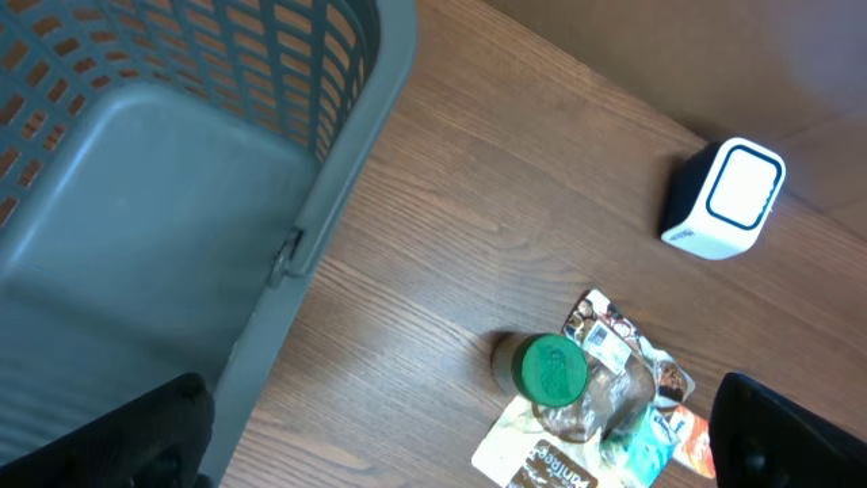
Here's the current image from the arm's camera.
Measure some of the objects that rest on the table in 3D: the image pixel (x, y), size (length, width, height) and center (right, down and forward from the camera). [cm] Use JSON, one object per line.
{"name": "jar with green lid", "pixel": [546, 369], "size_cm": [7.3, 6.2, 8.6], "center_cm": [9.7, 12.2, 43.9]}
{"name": "white and navy box", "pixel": [721, 199], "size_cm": [11.8, 9.2, 8.9], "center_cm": [33.4, -4.8, 51.8]}

